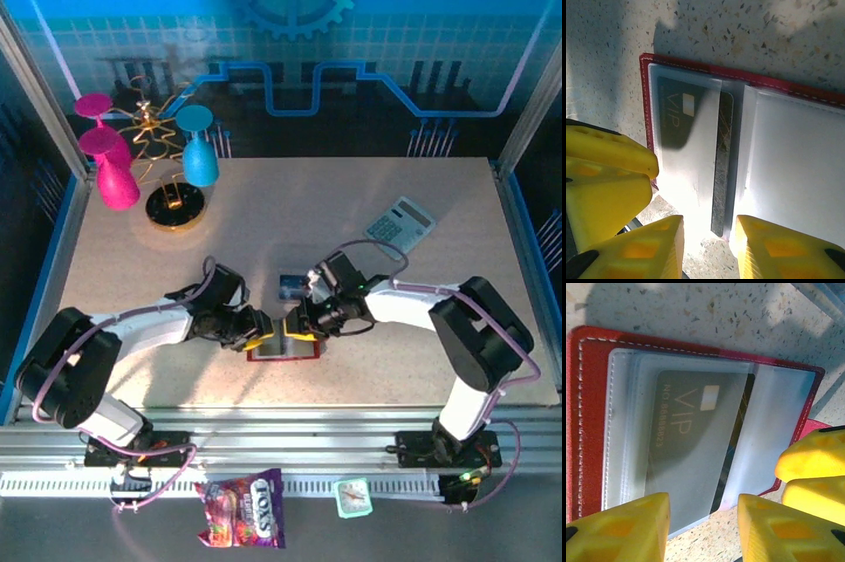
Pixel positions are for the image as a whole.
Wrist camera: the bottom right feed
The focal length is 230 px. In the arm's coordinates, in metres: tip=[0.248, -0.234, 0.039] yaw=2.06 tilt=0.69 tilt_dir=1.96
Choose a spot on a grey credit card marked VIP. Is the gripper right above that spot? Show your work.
Grey credit card marked VIP: pixel (689, 434)
Where the gripper would land: (680, 481)
Offset right in the picture ≈ 0.006 m
Offset up in the picture ≈ 0.023 m
Picture right, in the arm's axes = (cos(yaw), sin(yaw)) = (cos(2.06), sin(2.06)) = (-0.470, 0.883)
Picture up, in the arm's axes = (-sin(yaw), cos(yaw)) = (-0.883, -0.470)
Move = offset right * picture right + offset up * picture up = 0.006 * (-0.470, 0.883) + 0.023 * (-0.883, -0.470) = (-0.023, -0.006) m
New position = tip + move = (0.248, -0.234) + (-0.023, -0.006) = (0.225, -0.240) m
Length of the move = sqrt((-0.023)^2 + (-0.006)^2) = 0.024 m
Lined up (within 0.02 m)? 0.024 >= 0.02, so no
